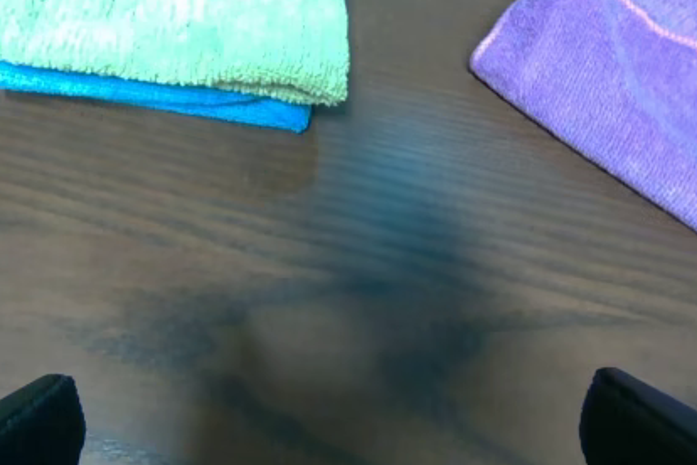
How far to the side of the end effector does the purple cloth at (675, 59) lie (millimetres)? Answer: Right by 177mm.
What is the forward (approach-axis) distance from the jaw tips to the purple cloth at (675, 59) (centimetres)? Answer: Approx. 20.4cm.
